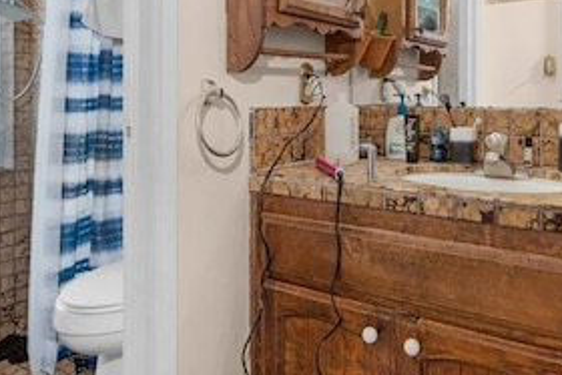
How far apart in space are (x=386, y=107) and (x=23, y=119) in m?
1.96

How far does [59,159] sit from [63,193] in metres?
0.15

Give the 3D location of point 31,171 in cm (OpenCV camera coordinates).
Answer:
(-127, -11, 273)

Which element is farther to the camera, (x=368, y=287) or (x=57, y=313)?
(x=57, y=313)

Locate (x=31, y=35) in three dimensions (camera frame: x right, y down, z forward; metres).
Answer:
(-1.33, -0.83, 2.71)

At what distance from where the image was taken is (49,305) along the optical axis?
89.3 inches

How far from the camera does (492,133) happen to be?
5.05ft

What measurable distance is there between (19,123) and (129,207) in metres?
1.81

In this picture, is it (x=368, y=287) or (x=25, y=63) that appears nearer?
(x=368, y=287)

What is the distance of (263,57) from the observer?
1.43 m

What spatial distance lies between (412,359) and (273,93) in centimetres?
78

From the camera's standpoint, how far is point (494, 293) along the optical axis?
42.3 inches

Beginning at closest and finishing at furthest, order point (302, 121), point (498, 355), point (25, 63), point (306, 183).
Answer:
point (498, 355) → point (306, 183) → point (302, 121) → point (25, 63)

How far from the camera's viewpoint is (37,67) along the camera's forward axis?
2.70m

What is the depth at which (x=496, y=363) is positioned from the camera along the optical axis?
1099mm

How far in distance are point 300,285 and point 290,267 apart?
0.17ft

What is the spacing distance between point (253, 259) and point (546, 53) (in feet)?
3.51

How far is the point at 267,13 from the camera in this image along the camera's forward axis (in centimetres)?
125

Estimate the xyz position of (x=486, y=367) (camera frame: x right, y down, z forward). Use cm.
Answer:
(43, 36, 112)

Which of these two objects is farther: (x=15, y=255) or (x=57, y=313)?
(x=15, y=255)

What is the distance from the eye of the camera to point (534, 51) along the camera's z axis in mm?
1484

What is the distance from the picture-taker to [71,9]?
2073mm

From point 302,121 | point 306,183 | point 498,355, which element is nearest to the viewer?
point 498,355
